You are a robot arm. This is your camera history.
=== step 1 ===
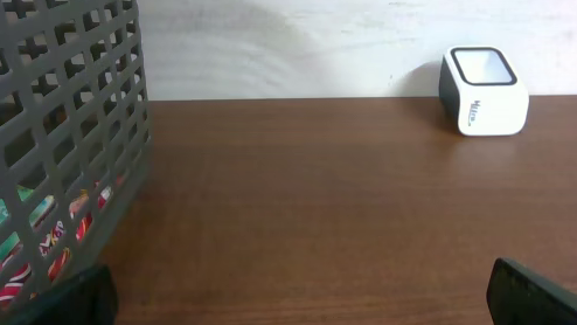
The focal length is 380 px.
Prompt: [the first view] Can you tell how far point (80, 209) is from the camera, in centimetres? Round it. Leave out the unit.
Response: 29

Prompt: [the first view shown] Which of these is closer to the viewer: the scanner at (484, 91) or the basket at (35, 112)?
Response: basket

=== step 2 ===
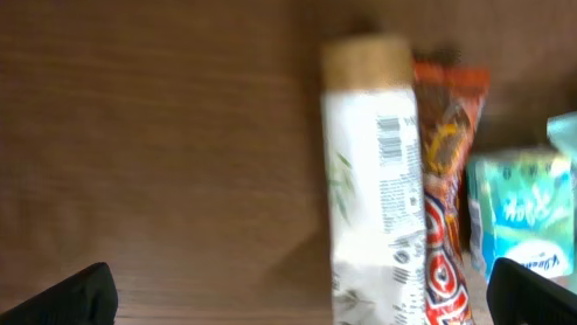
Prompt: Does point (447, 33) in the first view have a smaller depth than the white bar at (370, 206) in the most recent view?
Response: no

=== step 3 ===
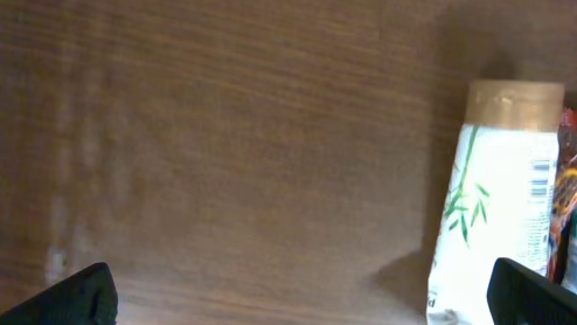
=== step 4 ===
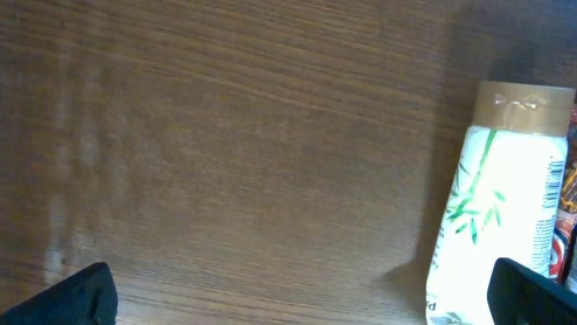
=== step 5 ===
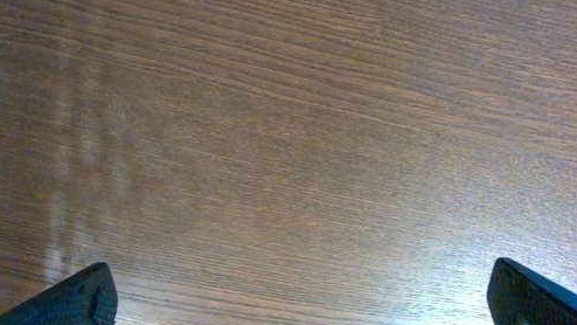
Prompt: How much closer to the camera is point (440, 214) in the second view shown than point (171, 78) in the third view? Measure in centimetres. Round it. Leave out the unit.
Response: 3

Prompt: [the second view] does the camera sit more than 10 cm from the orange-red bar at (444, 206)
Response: yes

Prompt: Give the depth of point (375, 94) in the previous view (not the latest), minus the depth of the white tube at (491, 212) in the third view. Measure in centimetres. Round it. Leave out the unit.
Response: 4

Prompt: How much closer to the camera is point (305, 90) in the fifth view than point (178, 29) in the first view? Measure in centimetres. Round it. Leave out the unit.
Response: 34

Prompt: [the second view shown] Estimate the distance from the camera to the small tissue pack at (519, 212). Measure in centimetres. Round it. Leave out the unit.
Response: 21

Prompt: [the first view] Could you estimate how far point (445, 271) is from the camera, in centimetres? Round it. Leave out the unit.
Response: 31

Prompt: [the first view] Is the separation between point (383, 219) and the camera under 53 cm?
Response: yes

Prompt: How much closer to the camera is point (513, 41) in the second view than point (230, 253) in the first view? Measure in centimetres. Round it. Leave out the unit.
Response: 11

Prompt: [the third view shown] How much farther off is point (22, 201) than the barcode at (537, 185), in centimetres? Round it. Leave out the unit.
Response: 8

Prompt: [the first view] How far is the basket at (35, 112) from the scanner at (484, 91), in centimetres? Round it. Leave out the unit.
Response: 48

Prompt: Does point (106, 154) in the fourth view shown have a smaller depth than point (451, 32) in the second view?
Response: no

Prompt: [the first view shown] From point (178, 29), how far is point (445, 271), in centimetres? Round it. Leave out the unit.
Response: 51

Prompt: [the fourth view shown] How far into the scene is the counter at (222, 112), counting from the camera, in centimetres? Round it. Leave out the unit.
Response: 25

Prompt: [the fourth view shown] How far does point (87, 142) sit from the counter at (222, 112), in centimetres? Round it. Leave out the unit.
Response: 10

